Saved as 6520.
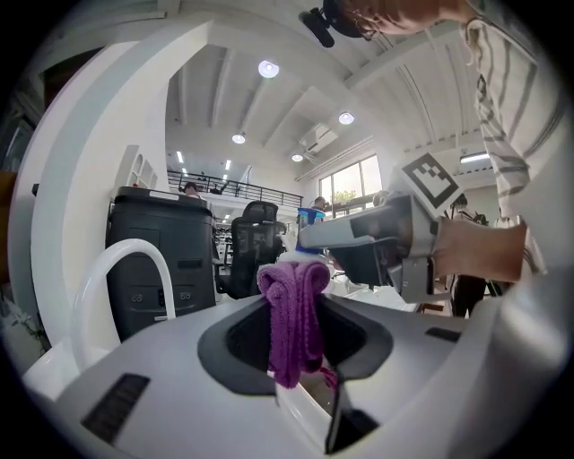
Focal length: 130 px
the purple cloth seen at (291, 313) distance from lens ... 0.08 m
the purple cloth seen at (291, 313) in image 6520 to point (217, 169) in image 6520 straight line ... 6.65 m
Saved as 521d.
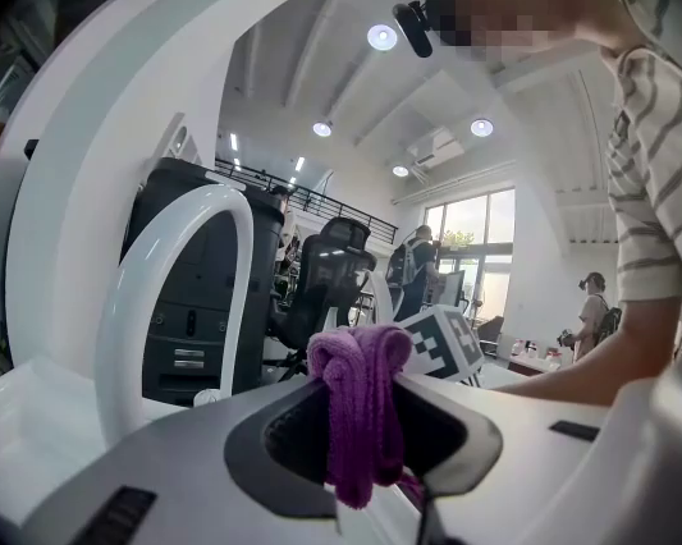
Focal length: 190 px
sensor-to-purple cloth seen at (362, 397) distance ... 0.08 m
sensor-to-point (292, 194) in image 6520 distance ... 6.99 m
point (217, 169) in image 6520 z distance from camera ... 5.33 m
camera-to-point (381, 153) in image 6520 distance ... 3.63 m
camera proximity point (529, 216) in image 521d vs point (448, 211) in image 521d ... point (529, 216) in image 521d
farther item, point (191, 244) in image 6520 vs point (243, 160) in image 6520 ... point (243, 160) in image 6520
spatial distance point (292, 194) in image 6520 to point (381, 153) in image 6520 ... 4.46 m
